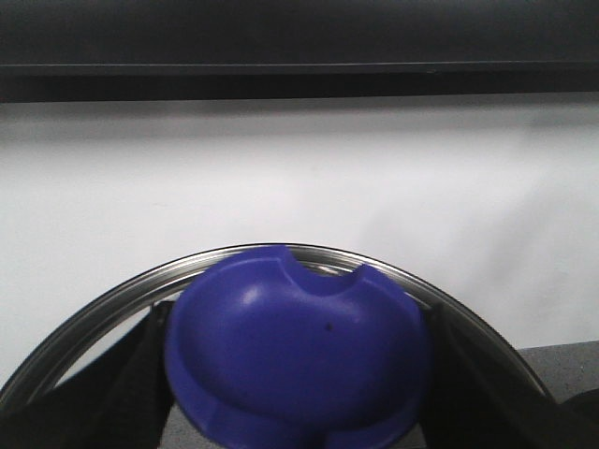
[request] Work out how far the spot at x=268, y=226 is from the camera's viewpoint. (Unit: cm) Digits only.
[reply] 40.3
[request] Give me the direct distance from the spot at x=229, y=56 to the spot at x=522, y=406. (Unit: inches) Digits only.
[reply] 9.9
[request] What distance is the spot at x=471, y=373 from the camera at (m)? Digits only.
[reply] 0.081
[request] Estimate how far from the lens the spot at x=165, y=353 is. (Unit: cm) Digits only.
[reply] 9.2
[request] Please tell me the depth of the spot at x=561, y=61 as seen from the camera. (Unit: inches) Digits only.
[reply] 12.1
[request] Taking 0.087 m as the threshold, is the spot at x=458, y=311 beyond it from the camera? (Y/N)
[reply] Y
